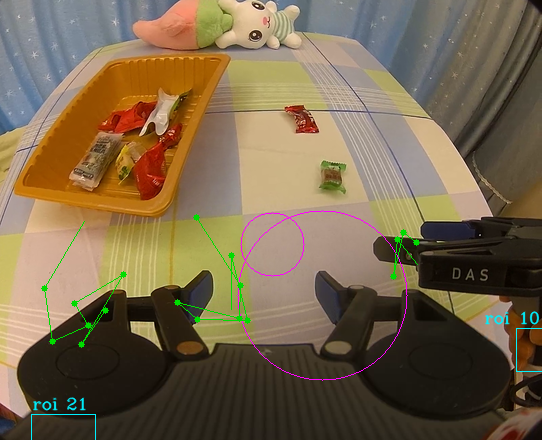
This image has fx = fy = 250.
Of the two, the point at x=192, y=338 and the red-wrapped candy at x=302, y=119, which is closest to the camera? The point at x=192, y=338
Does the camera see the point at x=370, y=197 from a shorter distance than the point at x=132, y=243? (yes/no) No
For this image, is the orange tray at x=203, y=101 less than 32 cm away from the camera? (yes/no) Yes
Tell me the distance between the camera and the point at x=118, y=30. 50.8 cm
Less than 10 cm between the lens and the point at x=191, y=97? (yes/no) No
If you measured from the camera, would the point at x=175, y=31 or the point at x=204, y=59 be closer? The point at x=204, y=59
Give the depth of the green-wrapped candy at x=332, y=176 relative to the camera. 27.6 cm
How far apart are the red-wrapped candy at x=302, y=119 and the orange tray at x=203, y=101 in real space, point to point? 14.1 cm
